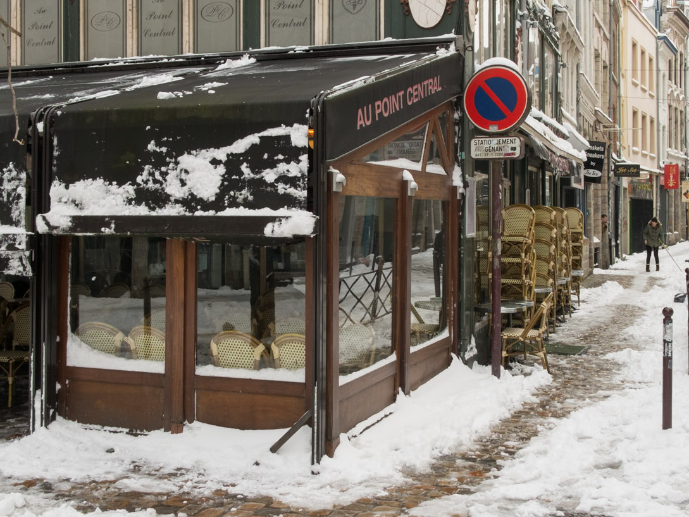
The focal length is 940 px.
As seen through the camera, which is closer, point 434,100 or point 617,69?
point 434,100

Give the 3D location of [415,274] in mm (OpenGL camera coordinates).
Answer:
(627, -140, -8281)

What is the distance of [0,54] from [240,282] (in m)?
5.14

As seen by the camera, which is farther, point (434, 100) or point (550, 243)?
point (550, 243)

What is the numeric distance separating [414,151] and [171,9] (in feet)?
10.6

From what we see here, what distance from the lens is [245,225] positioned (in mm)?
6232

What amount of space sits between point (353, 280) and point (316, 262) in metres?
0.91

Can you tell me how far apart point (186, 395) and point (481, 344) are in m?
4.39

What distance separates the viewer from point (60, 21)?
9986mm

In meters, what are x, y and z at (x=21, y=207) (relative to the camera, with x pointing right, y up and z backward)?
(-2.42, 0.38, -7.06)

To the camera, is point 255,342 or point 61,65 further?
point 61,65

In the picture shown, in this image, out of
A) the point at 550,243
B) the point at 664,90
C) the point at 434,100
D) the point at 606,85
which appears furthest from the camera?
the point at 664,90

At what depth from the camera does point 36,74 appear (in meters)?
9.88

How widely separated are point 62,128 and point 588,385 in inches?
227

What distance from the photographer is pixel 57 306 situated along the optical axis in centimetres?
730

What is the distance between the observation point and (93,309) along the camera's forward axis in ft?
24.0

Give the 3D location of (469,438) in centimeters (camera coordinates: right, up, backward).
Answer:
(96, -139, -722)

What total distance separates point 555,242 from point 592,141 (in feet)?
42.6

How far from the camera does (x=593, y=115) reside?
2722 cm

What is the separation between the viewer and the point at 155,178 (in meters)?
6.61

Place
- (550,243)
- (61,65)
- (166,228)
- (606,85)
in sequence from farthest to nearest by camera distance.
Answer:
(606,85), (550,243), (61,65), (166,228)

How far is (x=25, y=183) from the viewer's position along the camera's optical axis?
23.2 ft

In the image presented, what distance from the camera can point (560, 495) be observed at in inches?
230
